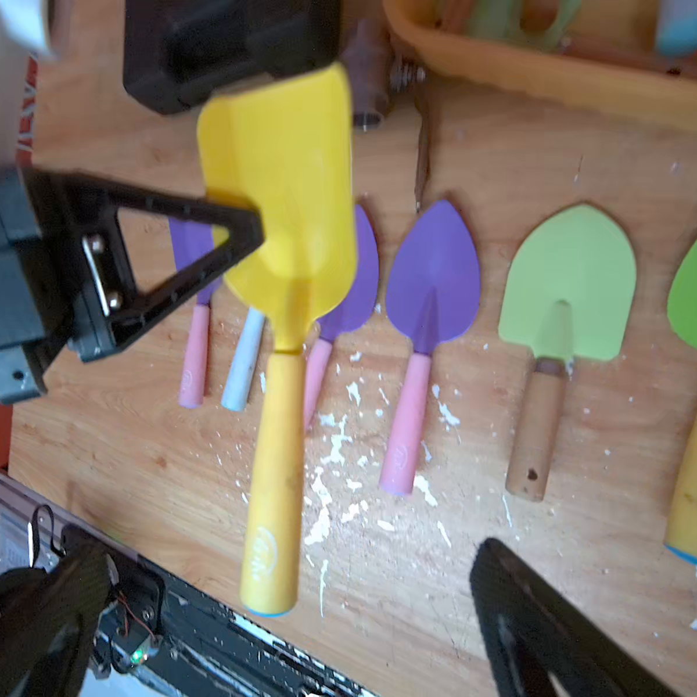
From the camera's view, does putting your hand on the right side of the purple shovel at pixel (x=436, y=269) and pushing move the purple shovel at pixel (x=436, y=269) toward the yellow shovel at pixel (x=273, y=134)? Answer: Yes
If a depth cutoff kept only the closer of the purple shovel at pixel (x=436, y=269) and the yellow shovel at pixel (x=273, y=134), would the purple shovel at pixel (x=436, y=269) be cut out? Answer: Yes
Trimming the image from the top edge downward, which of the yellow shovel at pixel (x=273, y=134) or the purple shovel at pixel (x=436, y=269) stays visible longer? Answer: The purple shovel
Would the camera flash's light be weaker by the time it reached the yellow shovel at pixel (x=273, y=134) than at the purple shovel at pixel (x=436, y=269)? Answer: No
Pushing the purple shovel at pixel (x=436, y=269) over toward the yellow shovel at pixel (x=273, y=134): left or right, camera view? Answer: Left
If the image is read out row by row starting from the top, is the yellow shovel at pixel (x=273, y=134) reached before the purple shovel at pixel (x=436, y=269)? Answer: Yes
